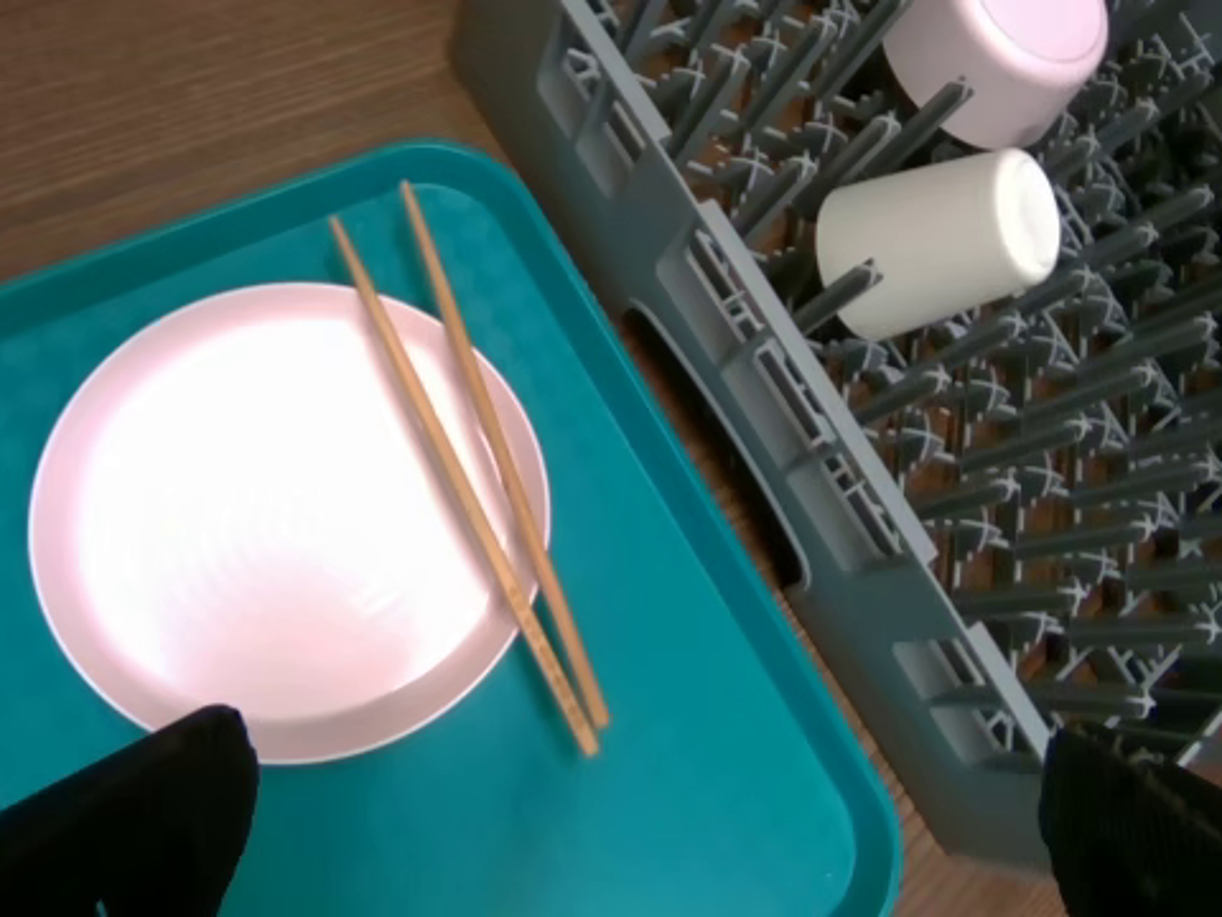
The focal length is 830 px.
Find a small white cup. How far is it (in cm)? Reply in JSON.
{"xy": [958, 220], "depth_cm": 33.5}
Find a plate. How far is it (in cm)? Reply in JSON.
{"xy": [260, 576], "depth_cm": 32.0}
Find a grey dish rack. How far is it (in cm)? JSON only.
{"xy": [1111, 485], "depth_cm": 43.3}
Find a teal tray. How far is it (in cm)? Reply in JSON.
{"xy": [726, 813], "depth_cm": 36.3}
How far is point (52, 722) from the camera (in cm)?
29.4
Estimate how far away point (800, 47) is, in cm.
39.4
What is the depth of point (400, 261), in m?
0.371
